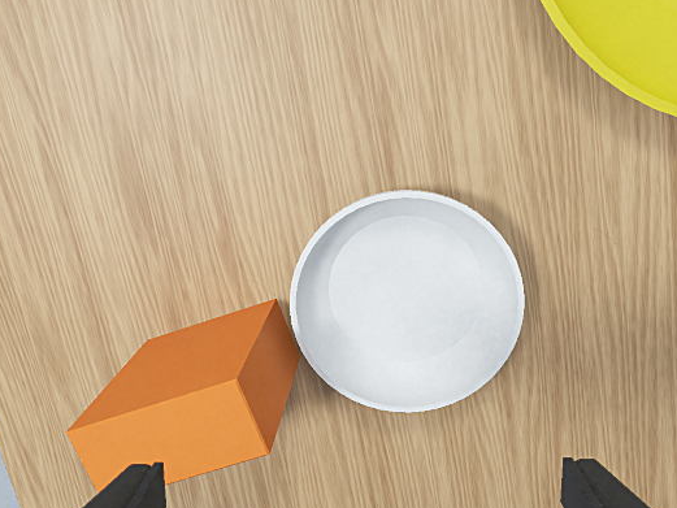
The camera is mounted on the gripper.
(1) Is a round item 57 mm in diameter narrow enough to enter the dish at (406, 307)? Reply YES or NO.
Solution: YES
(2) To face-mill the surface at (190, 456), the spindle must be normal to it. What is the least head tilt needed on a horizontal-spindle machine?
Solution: 90 degrees
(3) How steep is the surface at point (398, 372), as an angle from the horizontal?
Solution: 40 degrees
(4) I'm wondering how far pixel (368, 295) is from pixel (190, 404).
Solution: 112 mm
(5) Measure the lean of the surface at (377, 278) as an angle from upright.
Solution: 90 degrees
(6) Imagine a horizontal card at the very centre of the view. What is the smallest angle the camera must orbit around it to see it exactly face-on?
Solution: 16 degrees
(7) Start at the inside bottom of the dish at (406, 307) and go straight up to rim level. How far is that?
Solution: 24 mm
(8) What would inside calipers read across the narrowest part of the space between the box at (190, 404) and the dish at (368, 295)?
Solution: 9 mm
